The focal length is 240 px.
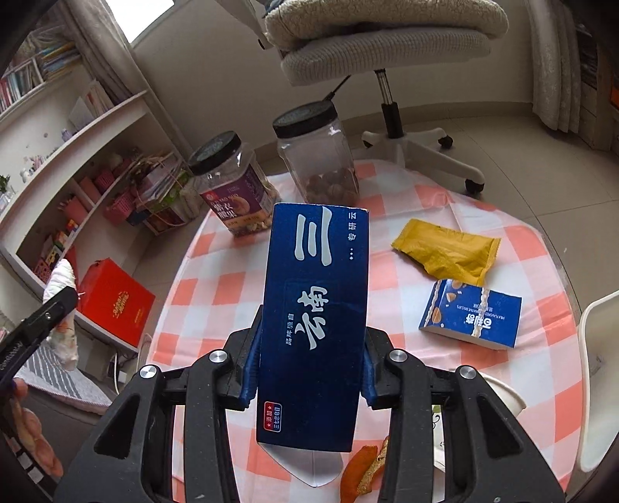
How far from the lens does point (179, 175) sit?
108.0 cm

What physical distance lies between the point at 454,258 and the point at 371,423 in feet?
0.634

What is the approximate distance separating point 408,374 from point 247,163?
35.1 centimetres

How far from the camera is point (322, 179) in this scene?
1.118ft

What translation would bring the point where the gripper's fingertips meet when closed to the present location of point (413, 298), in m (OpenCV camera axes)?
(0.114, 0.013, 0.115)

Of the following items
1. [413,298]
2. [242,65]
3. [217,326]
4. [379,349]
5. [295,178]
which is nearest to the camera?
[379,349]

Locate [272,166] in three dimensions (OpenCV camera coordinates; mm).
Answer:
(-192, -454, 1187)

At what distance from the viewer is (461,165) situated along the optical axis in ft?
1.843

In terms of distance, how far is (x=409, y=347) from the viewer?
0.694ft

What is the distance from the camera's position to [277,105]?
101.2cm

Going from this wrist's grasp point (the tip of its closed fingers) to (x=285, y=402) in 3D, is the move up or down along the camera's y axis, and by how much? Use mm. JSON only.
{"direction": "down", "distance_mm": 22}

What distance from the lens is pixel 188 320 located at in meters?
0.346

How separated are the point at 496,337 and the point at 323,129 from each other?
0.309 meters

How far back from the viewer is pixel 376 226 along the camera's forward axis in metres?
0.322

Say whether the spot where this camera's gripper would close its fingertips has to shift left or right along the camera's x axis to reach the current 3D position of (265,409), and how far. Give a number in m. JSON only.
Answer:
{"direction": "left", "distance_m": 0.019}

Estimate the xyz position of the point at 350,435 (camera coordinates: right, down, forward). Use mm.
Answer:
(17, 75, 76)

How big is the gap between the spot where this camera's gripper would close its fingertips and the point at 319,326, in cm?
4.5

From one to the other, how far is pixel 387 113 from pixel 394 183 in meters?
0.383

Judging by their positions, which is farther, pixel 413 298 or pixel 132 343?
pixel 132 343

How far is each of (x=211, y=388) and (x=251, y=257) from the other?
32.8 centimetres

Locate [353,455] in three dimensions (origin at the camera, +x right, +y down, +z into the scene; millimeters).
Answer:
(41, 189, 160)

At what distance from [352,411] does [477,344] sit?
0.177 meters

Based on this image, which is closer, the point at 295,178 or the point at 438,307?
the point at 438,307

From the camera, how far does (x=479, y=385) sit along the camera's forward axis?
0.056 meters

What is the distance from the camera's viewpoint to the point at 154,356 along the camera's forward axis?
320 millimetres

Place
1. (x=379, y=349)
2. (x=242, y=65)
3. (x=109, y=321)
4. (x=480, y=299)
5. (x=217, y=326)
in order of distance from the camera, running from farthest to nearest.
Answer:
(x=242, y=65), (x=109, y=321), (x=217, y=326), (x=480, y=299), (x=379, y=349)
